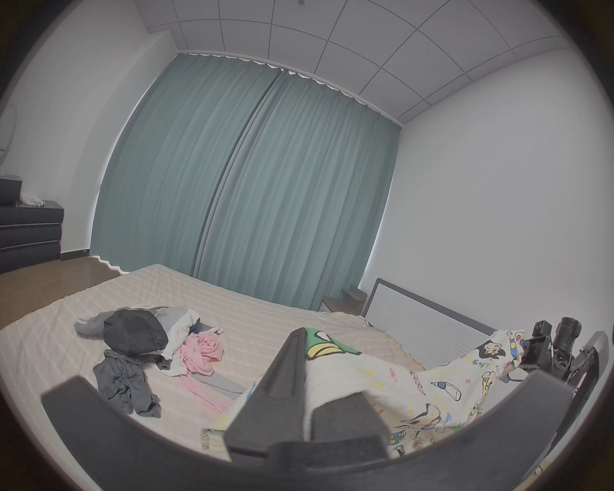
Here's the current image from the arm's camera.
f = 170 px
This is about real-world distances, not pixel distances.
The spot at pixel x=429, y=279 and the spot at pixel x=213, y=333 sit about 1.358 m from each other.
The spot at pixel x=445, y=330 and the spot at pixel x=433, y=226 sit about 0.771 m from each other.
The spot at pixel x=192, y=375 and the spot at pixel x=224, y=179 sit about 1.507 m from each other.
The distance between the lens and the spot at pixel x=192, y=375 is 0.410 m.
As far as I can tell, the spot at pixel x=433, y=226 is 1.100 m from the camera.
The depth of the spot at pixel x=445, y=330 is 0.740 m.
